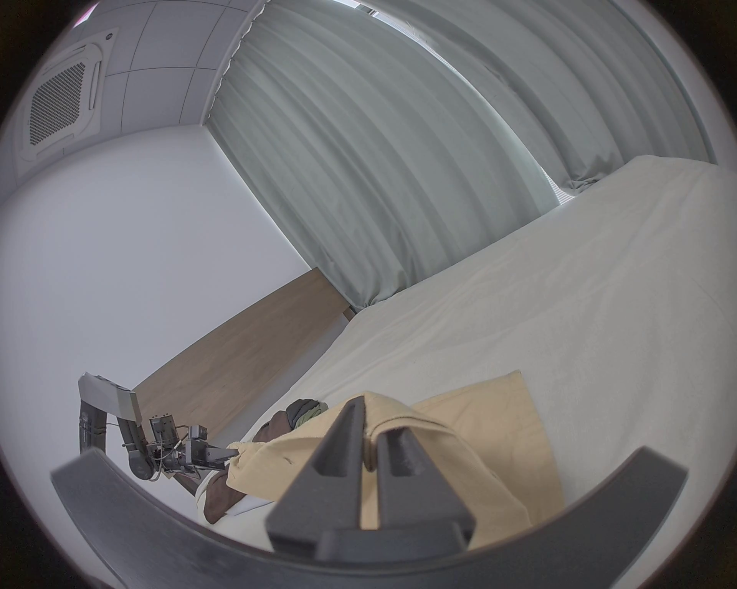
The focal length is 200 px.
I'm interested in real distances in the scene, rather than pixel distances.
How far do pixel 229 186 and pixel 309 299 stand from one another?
117.3cm

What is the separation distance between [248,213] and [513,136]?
172.6cm

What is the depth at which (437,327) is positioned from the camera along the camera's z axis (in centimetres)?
56.4

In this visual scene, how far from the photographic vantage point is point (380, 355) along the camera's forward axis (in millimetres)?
648

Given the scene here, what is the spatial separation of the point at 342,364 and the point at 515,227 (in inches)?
40.43

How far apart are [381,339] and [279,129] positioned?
4.965 ft

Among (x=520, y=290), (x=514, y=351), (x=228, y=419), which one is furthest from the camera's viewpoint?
(x=228, y=419)

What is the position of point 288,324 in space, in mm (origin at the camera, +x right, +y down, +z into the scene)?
(-475, 177, 1140)

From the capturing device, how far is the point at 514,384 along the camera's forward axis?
0.24 m

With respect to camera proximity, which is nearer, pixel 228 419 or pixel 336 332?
pixel 228 419

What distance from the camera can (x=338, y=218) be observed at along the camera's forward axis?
1227mm

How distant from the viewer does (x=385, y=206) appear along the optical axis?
42.61 inches

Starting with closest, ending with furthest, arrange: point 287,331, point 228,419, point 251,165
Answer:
1. point 228,419
2. point 287,331
3. point 251,165

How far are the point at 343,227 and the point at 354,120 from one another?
639 mm

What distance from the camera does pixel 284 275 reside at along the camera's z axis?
1.34 m

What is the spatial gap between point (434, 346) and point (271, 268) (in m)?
1.20

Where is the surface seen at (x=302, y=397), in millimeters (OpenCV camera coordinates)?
(-261, 408, 722)

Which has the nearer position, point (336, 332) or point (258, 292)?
point (258, 292)

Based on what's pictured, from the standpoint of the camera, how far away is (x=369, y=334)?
0.92 meters

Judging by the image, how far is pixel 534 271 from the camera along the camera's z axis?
1.423 ft

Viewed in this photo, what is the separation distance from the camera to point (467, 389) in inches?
11.80

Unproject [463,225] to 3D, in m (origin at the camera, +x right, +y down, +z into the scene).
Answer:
(0.489, -0.356, 0.922)

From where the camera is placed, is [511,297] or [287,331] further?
[287,331]
